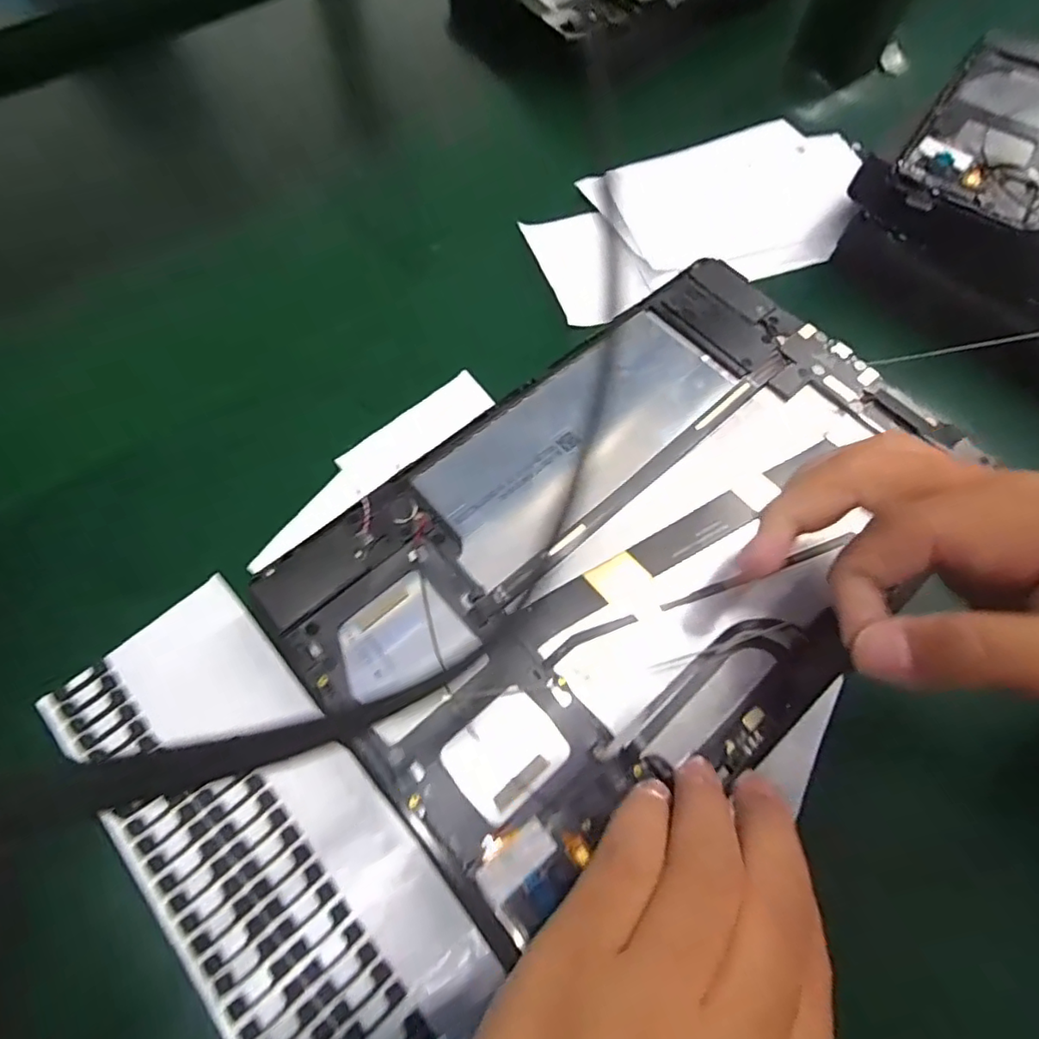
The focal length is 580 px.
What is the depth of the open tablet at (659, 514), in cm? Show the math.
Opposite edges: (396, 814), (946, 419)
Physical size ≈ 24.4 cm
Size in the image = √((946 - 396)² + (814 - 419)²) = 677 px
Distance from the camera = focal length × physical size / size in the image = 580 × 24.4 / 677 = 20.9 cm
